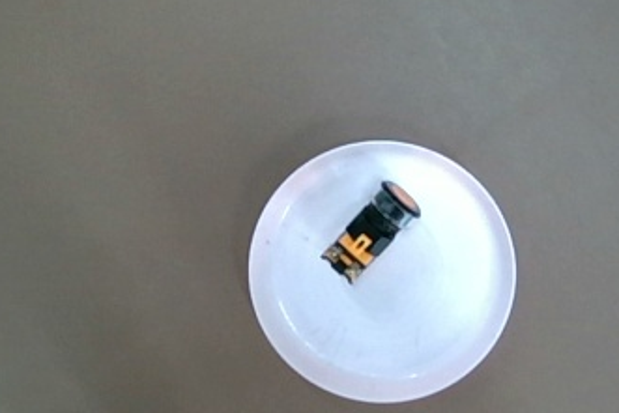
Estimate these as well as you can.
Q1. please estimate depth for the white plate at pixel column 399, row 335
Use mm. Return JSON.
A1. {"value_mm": 516}

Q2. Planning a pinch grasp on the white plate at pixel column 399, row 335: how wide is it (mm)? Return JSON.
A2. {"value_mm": 183}

